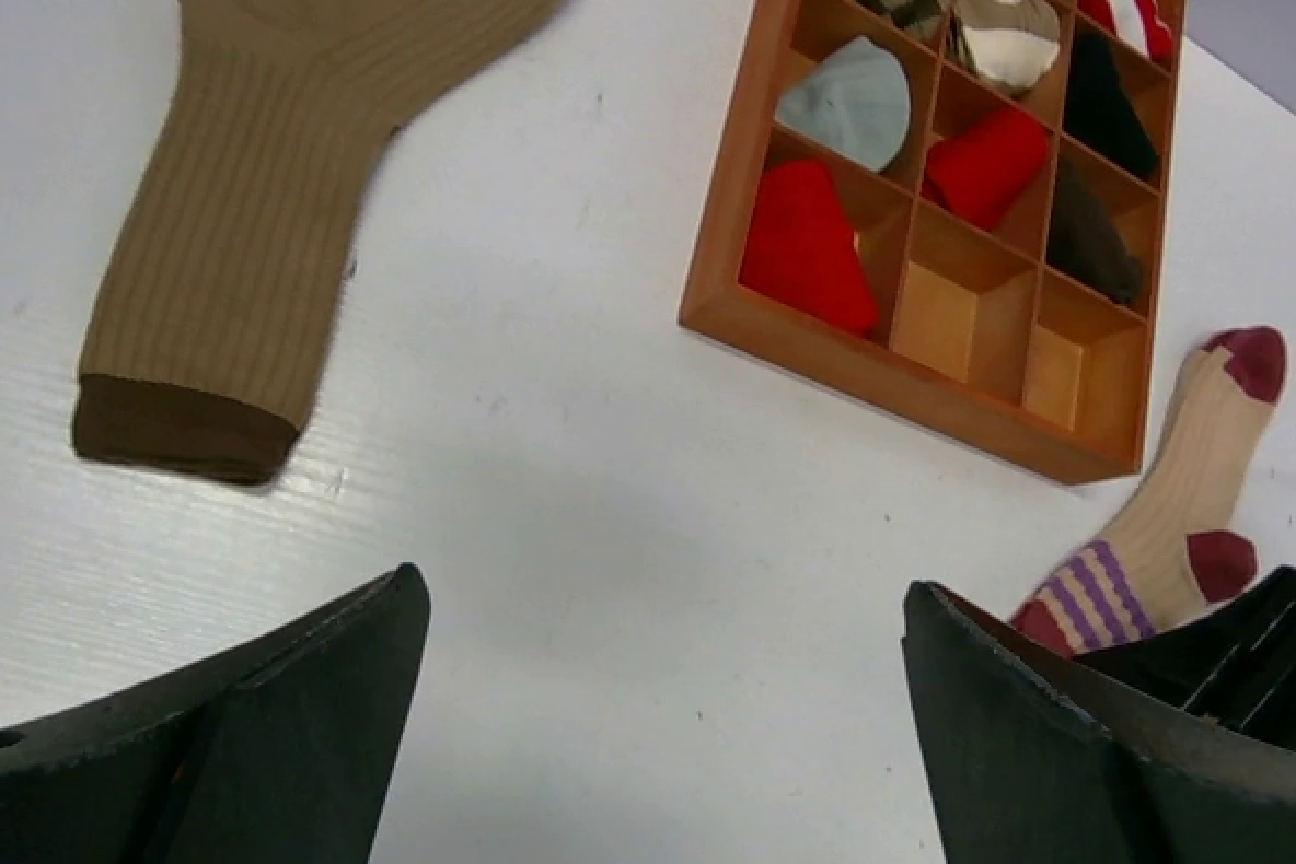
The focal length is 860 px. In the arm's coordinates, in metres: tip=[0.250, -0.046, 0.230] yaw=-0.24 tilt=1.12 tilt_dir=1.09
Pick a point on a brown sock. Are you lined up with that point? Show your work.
Brown sock: at (309, 60)
Spot straight below the gripper: (442, 624)
Offset right in the picture: about -0.070 m
Offset up in the picture: about 0.229 m
Picture right, in the arm's axes = (cos(yaw), sin(yaw)) = (cos(-0.24), sin(-0.24)) = (0.971, -0.238)
Picture up, in the arm's axes = (-sin(yaw), cos(yaw)) = (0.238, 0.971)
Move = offset right * picture right + offset up * picture up = -0.070 * (0.971, -0.238) + 0.229 * (0.238, 0.971) = (-0.013, 0.239) m
New position = tip + move = (0.250, -0.046) + (-0.013, 0.239) = (0.237, 0.193) m
Distance to move = sqrt((-0.013)^2 + 0.239^2) = 0.239 m
Lined up (within 0.02 m)? 0.239 >= 0.02, so no
